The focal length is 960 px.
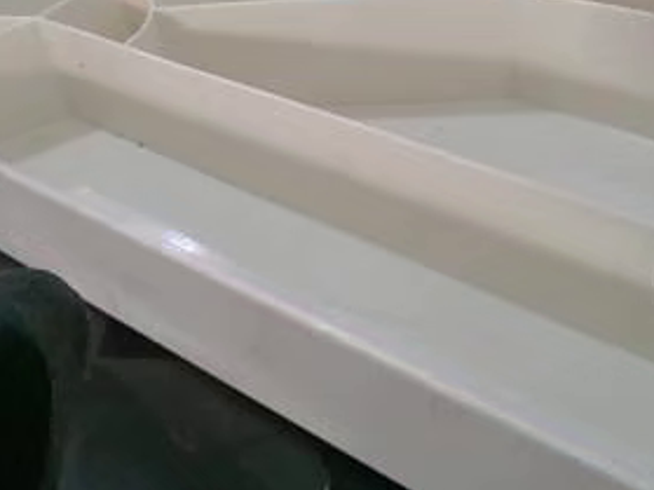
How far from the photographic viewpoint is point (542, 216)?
168 millimetres

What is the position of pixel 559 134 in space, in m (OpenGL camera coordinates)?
(0.054, 0.025, -0.220)

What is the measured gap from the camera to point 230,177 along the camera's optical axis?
8.83 inches

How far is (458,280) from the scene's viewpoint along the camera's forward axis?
0.191m

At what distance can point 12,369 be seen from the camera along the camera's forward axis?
8.1cm

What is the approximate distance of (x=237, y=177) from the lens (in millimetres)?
223

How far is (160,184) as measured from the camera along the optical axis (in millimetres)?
230

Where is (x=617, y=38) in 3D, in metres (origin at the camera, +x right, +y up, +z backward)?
(0.064, 0.045, -0.208)

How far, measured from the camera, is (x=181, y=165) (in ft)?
0.769

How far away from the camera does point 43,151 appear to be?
248 mm

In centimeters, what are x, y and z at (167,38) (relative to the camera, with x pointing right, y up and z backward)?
(-4.2, 5.4, -24.6)

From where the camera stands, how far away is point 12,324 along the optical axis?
85 mm
